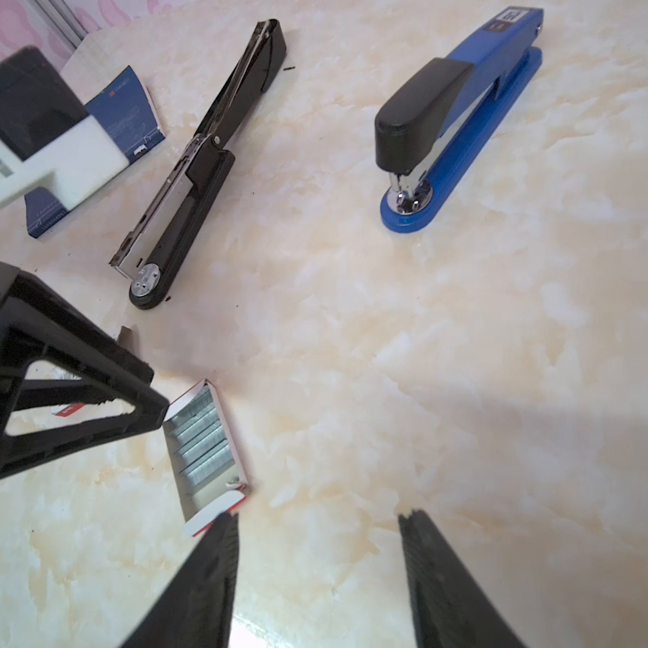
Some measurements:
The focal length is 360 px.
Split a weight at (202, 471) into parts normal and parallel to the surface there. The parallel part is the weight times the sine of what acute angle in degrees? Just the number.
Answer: 2
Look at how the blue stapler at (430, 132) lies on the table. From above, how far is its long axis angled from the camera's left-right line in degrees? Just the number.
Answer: 46
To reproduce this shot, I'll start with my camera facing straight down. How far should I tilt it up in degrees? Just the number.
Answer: 32
